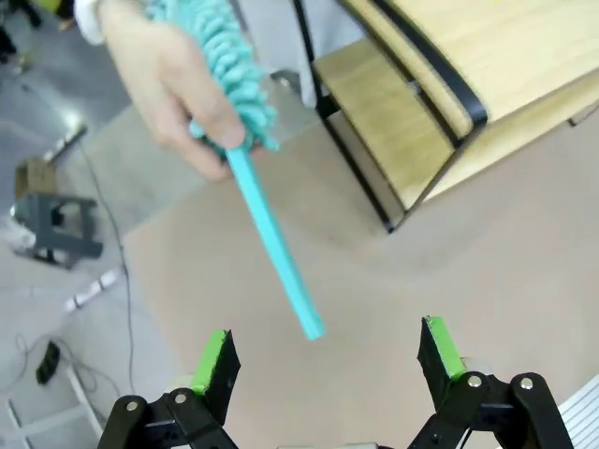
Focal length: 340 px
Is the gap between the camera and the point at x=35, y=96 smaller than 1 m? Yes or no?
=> no
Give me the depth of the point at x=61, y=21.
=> Estimated at 1.894 m.
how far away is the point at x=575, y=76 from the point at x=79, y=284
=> About 2.016 m apart.
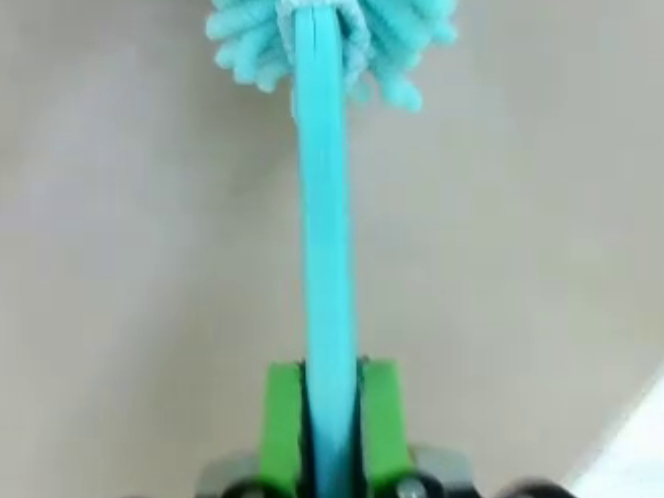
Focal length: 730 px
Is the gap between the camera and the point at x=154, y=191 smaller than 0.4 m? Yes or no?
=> yes
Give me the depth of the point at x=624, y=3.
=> Estimated at 0.354 m.
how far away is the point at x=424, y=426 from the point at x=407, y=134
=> About 0.138 m apart.
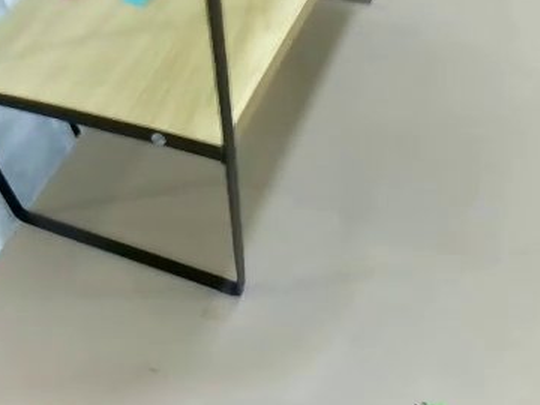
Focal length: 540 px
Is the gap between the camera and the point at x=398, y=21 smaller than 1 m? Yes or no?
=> yes
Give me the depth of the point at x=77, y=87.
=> Estimated at 0.288 m.
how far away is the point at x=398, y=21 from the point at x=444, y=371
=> About 0.396 m apart.
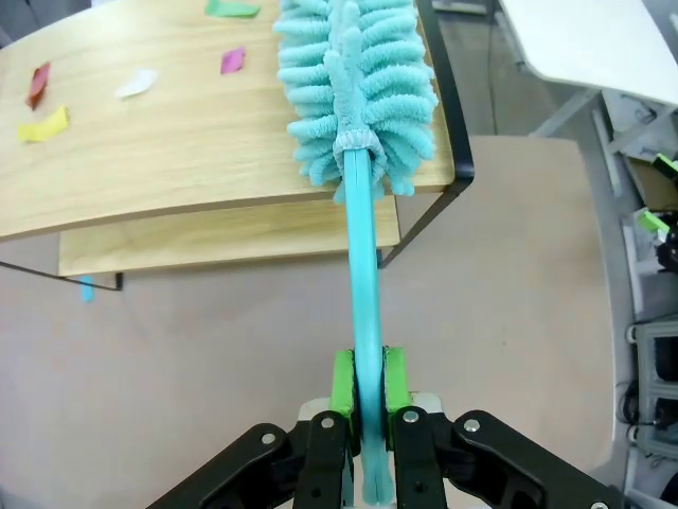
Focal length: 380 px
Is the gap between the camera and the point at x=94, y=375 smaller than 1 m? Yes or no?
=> yes
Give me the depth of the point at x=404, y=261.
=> Estimated at 0.553 m.
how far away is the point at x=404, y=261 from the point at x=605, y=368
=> About 0.416 m apart.
